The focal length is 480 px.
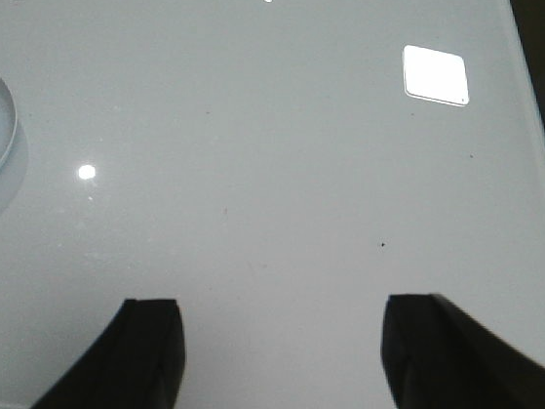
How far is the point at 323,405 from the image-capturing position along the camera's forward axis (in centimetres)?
37.2

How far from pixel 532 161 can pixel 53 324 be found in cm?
50.6

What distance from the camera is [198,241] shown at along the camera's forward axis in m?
0.416

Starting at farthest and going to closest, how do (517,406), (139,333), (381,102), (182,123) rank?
(381,102) → (182,123) → (139,333) → (517,406)

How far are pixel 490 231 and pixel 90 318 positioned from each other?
378mm

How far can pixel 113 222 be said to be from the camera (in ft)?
1.347

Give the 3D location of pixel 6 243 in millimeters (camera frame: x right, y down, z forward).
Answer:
(-212, 31, 385)

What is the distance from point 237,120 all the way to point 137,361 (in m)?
0.415

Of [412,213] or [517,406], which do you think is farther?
[412,213]

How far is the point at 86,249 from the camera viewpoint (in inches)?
15.56

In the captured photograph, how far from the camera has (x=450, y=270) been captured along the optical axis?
0.451 metres

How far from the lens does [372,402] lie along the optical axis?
1.249ft

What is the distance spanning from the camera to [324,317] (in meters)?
0.405

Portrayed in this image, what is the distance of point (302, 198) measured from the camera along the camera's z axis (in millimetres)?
458

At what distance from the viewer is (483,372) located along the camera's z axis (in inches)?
3.23

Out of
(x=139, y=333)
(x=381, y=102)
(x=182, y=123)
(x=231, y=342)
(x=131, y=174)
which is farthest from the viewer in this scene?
(x=381, y=102)

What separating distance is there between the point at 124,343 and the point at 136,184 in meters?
0.353

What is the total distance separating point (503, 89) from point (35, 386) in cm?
57.7

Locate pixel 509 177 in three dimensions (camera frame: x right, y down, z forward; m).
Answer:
(0.255, -0.029, 0.521)

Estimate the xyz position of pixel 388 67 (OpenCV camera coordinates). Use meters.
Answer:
(0.137, -0.161, 0.568)

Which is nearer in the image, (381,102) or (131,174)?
(131,174)

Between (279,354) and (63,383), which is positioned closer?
(63,383)

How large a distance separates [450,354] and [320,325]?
318mm
